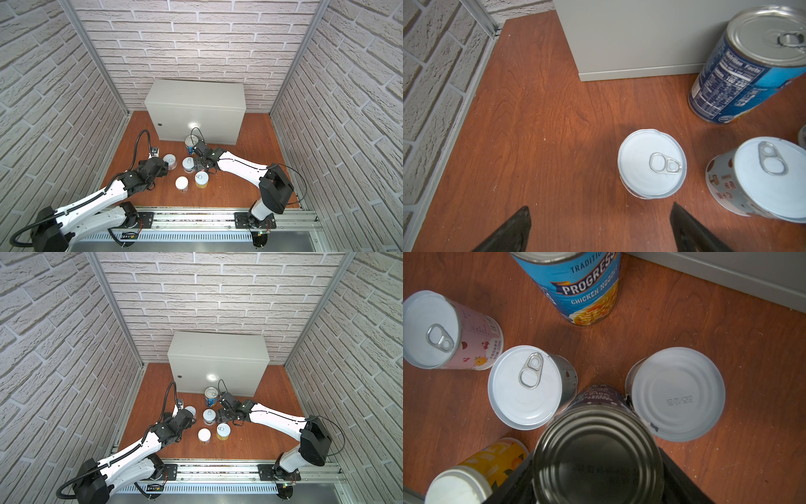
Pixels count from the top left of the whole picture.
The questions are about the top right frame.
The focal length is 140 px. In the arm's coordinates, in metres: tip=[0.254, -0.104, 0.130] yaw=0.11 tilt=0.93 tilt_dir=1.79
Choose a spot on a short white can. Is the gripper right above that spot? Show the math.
Short white can: at (651, 163)
Going straight down, the gripper lands at: (611, 209)
Gap right in the image ≈ 0.051 m
Gap up in the image ≈ 0.045 m
Image right, in the arm's axes = (cos(yaw), sin(yaw)) = (cos(0.11), sin(0.11)) = (0.994, 0.110)
Image up, in the arm's axes = (-sin(yaw), cos(yaw)) = (-0.110, 0.994)
Move = gap right · image right + gap up · image up = 0.051 · (0.994, 0.110) + 0.045 · (-0.110, 0.994) = (0.046, 0.050) m
New position = tip + move = (0.254, -0.104) + (0.046, 0.050) = (0.300, -0.054) m
Length of the move = √(0.046² + 0.050²) = 0.068 m
Lined up (within 0.02 m)? 0.068 ≥ 0.02, so no
